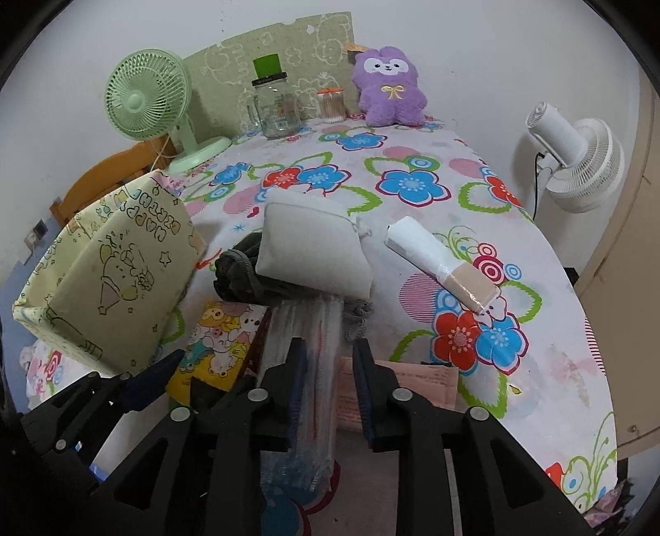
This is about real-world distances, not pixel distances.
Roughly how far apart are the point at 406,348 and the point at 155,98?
1.854 feet

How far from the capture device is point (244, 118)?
1.774 feet

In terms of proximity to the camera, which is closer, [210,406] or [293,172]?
[210,406]

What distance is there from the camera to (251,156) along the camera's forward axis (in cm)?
41.1

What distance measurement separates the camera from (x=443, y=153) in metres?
0.303

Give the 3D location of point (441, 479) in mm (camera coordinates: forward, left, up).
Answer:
(42, -27, -47)

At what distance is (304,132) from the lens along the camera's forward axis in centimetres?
45.4

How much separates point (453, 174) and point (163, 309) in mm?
335

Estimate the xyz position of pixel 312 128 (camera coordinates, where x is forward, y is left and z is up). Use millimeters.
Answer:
(469, 33, 328)

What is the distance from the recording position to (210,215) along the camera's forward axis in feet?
0.941

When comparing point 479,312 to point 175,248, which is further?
point 175,248

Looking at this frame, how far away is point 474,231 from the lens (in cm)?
19.2

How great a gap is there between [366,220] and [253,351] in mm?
149

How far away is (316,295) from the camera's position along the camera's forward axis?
5.80 inches

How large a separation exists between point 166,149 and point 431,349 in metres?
0.818

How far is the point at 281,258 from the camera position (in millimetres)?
135

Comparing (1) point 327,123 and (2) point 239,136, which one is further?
(2) point 239,136
